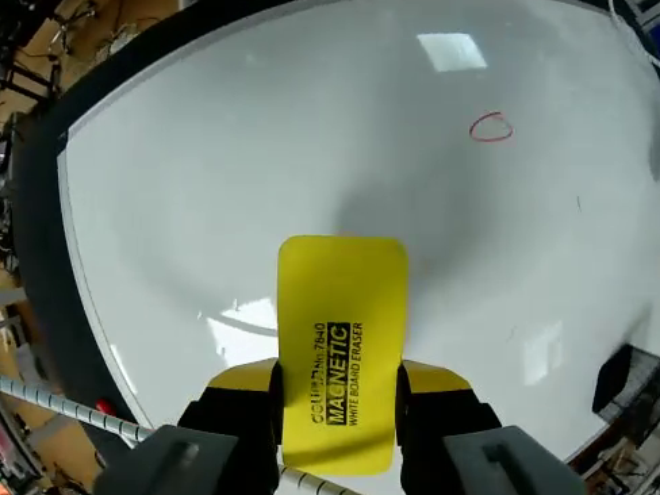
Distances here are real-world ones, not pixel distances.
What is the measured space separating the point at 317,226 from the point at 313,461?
5.35 inches

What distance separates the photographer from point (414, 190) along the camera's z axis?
0.181 meters

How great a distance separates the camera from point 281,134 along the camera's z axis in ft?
0.591

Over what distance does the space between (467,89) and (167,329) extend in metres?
0.295

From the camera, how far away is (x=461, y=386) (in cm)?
7.6

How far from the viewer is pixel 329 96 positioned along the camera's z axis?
0.584 ft

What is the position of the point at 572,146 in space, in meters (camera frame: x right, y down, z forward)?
(0.218, -0.090, 0.175)

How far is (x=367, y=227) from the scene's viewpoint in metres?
0.183

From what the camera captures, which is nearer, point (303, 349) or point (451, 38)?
point (303, 349)

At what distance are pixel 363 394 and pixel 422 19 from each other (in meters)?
0.262

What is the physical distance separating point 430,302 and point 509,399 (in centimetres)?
13.1

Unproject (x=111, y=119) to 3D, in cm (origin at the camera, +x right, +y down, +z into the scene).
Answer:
(-19.8, -11.2, 18.1)

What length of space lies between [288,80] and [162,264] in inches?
6.39

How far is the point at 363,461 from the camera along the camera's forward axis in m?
0.090

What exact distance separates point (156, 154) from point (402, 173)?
0.184 m

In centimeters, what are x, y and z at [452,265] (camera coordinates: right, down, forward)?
(8.4, 1.3, 18.3)

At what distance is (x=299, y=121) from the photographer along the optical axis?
0.179m

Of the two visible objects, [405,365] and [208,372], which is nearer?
[405,365]

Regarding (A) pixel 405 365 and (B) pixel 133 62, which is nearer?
(A) pixel 405 365

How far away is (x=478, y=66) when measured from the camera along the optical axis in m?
0.173

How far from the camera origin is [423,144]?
179 mm
